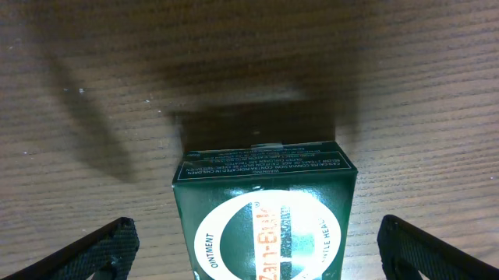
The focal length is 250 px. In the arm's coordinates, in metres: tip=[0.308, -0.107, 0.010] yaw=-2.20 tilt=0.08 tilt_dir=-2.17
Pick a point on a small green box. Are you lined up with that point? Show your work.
Small green box: at (263, 195)
Where the gripper would land: (248, 229)
Gap right in the picture ≈ 0.004 m
Gap up in the picture ≈ 0.019 m
Picture right, in the arm's axes = (cos(yaw), sin(yaw)) = (cos(-2.20), sin(-2.20)) = (-0.589, -0.808)
Picture up, in the arm's axes = (-sin(yaw), cos(yaw)) = (0.808, -0.589)
Move = gap right × picture right + gap up × picture up = 0.004 × (-0.589, -0.808) + 0.019 × (0.808, -0.589) = (0.013, -0.014) m
New position = tip + move = (0.308, -0.107) + (0.013, -0.014) = (0.321, -0.121) m
Length of the move = √(0.013² + (-0.014)²) = 0.019 m
Lined up (within 0.02 m)? 0.019 < 0.02, so yes
